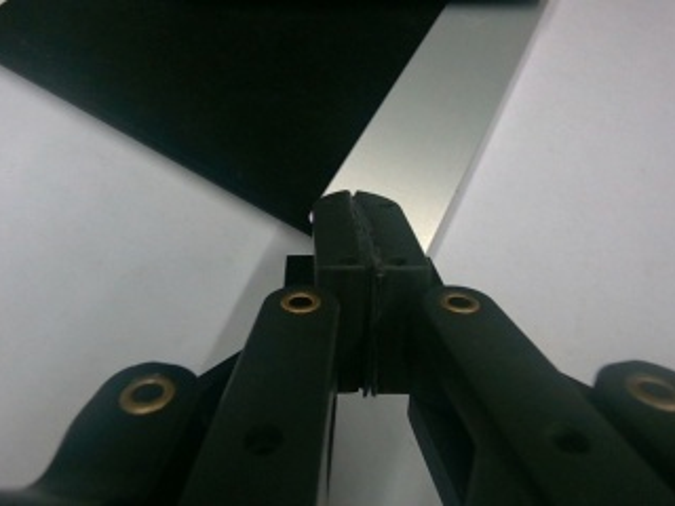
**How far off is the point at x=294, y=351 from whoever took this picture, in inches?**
2.5 in

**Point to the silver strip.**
x=441, y=127

